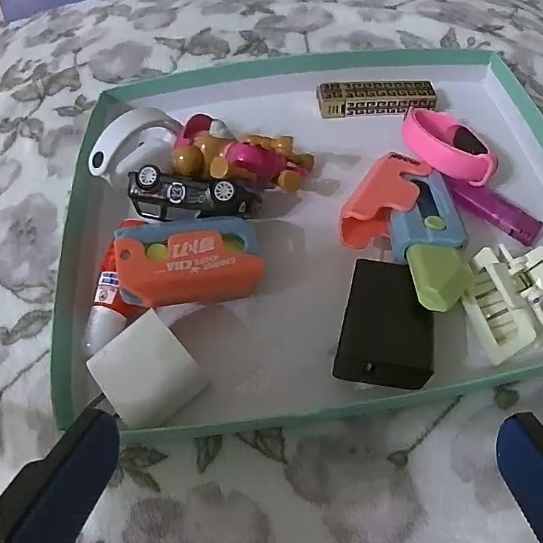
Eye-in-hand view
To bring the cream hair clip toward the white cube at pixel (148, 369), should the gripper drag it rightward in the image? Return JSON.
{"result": "no"}
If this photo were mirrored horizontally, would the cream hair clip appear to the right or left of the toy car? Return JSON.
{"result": "left"}
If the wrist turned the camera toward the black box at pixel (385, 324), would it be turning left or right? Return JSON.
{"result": "right"}
